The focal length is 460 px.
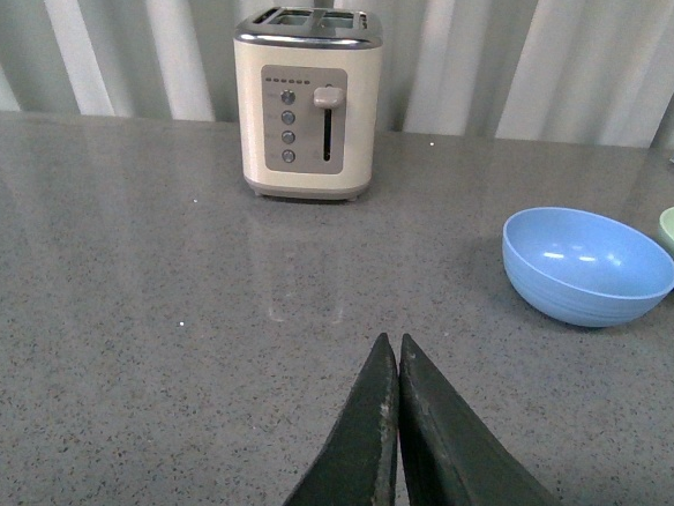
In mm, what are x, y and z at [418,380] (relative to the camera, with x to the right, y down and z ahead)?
(15, 23, 82)

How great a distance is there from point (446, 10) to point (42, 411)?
0.66m

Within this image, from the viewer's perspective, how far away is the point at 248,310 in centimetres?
37.6

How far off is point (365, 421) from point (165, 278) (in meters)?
0.37

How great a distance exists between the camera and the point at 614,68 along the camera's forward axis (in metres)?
0.70

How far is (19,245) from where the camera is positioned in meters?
0.45

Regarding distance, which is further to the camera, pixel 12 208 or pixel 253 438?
pixel 12 208

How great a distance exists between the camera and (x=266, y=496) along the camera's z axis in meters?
0.25

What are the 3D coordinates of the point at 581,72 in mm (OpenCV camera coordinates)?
(375, -278, 696)

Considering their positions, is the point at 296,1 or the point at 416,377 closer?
the point at 416,377

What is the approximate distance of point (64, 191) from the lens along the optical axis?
55.2 centimetres

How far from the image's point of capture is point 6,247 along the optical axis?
44.5cm

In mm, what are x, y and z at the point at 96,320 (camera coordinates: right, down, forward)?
(-188, 53, 360)

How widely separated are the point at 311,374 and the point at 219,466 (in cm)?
8.5

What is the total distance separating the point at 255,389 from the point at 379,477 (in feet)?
0.85

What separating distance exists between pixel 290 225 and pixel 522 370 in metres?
0.27

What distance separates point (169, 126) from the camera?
77.3cm

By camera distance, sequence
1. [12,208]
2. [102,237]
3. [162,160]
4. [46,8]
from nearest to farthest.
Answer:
[102,237]
[12,208]
[162,160]
[46,8]

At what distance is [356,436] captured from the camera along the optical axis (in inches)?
2.70

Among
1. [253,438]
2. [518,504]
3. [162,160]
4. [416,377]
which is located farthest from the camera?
[162,160]

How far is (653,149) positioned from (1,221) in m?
0.94

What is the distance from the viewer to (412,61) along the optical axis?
0.71m

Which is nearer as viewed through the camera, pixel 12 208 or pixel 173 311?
pixel 173 311
